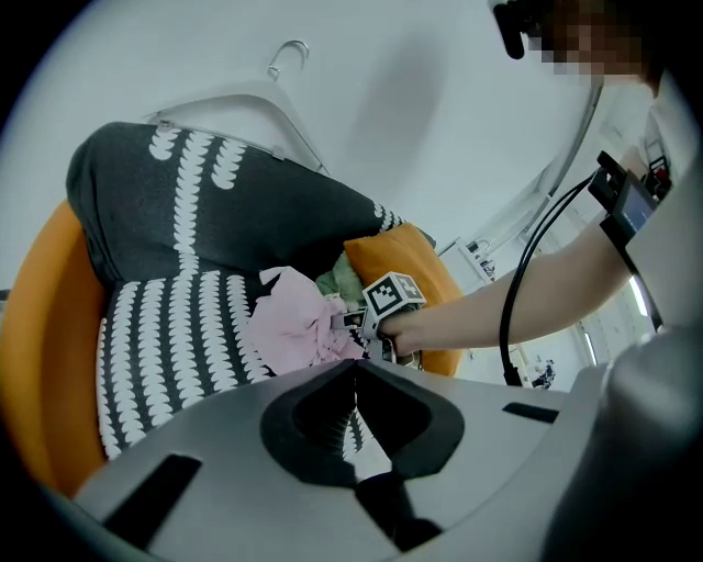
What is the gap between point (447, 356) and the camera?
391mm

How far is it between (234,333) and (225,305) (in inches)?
2.80

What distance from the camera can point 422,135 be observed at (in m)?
0.380

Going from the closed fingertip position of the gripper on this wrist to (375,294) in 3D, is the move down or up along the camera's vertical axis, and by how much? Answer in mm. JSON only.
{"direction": "up", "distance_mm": 31}

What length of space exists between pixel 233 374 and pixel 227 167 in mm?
387

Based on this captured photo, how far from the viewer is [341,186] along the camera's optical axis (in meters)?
0.423

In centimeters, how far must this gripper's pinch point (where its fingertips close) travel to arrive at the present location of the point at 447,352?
40.1

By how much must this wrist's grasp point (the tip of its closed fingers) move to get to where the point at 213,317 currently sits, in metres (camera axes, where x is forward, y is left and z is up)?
(0.174, 0.300, -0.023)

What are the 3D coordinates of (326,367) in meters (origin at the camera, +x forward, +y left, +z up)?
(0.092, 0.015, -0.051)

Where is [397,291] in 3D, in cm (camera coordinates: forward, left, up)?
(25.6, -7.0, -1.6)

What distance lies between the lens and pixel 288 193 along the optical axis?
33.7 cm

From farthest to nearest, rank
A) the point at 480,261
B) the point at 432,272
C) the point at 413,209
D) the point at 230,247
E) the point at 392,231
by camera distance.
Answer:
1. the point at 480,261
2. the point at 413,209
3. the point at 392,231
4. the point at 432,272
5. the point at 230,247

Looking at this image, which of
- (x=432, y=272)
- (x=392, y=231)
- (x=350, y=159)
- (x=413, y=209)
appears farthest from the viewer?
(x=413, y=209)

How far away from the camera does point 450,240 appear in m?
1.240

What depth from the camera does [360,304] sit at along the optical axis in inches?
20.14

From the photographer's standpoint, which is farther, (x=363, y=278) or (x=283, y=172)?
(x=363, y=278)

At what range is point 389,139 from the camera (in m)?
0.367

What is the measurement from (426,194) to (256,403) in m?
0.800

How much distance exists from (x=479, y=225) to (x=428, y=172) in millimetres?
1100

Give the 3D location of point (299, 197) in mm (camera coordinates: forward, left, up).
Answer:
(357, 126, 201)

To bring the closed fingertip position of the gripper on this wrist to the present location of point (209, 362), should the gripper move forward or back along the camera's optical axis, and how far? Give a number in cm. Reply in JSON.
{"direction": "forward", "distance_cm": 11.9}

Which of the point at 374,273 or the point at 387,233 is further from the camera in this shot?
the point at 387,233

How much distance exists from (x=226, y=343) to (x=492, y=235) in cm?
324.7

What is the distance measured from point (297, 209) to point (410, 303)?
331mm

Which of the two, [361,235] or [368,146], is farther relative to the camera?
[361,235]

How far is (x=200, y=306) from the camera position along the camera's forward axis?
0.279 m

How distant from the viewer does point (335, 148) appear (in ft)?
1.112
